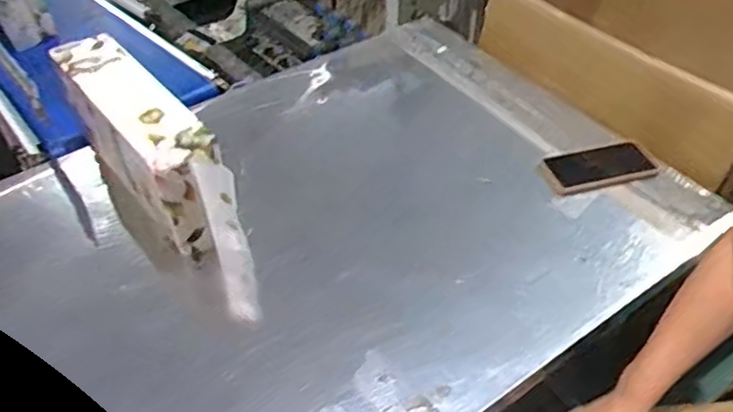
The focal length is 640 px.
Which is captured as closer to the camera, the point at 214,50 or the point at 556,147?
the point at 556,147

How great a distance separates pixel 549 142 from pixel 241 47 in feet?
5.612

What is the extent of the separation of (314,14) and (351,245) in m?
1.614

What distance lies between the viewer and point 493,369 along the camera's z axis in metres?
0.716

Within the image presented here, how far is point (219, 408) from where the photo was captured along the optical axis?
2.339ft

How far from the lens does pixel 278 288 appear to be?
2.731ft

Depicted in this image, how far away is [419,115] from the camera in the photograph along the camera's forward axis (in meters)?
1.041

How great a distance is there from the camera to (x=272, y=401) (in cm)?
70.7

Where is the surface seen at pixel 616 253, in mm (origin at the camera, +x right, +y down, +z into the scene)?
(330, 63, 841)

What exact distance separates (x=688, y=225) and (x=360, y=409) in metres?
0.521

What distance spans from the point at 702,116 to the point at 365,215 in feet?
1.621

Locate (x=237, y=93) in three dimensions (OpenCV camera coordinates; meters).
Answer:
(-0.227, -0.197, 1.114)

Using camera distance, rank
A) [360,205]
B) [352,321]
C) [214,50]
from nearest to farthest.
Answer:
[352,321] < [360,205] < [214,50]

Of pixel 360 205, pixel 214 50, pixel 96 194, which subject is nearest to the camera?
pixel 360 205

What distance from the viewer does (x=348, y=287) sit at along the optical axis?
2.663 feet

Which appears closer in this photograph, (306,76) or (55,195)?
(55,195)

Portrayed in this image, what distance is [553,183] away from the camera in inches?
36.92

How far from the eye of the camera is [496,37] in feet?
3.669

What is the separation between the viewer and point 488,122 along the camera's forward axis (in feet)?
3.343

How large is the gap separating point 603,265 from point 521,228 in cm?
11.7

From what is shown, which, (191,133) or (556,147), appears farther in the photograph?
(556,147)

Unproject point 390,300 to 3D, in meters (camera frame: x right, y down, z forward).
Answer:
(0.030, 0.118, 0.792)

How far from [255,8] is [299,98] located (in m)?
1.591
